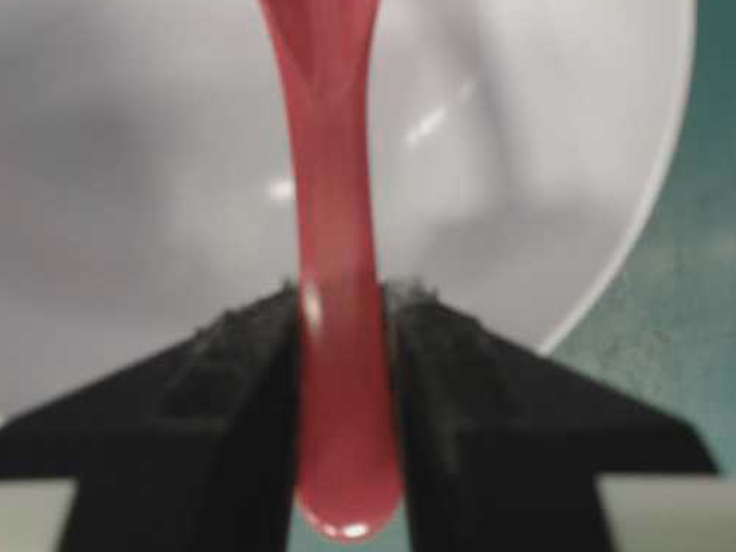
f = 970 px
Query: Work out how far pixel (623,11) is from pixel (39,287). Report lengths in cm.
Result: roughly 14.2 centimeters
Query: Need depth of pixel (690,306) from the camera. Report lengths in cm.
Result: roughly 25.6 centimeters
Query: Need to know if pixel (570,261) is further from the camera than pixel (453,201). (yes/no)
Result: no
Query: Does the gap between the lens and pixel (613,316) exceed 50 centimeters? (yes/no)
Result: no
